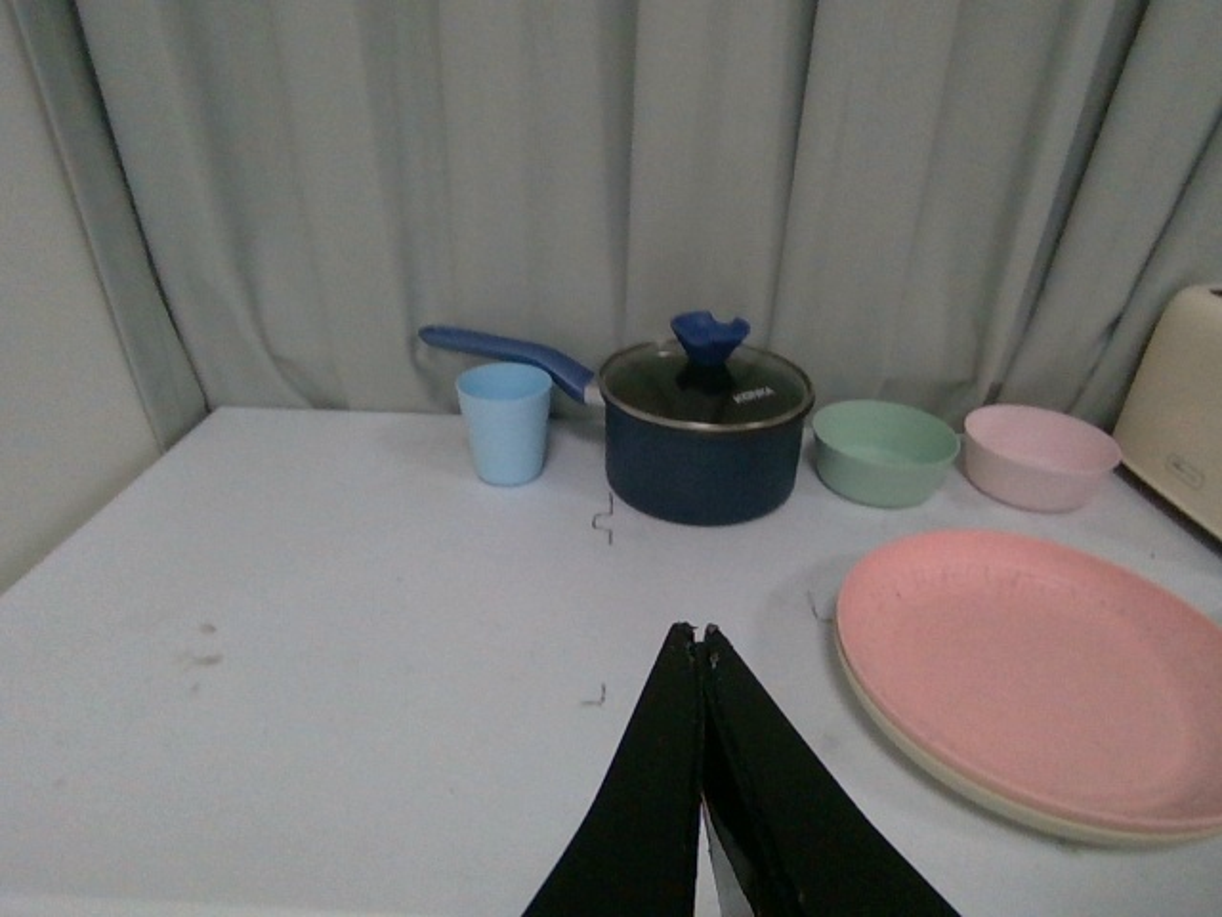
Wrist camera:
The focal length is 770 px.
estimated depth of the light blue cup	64.4 centimeters.
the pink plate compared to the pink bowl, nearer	The pink plate.
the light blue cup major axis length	10.2 centimeters.
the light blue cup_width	6.4 centimeters.
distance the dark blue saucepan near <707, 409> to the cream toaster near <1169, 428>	38.8 centimeters.
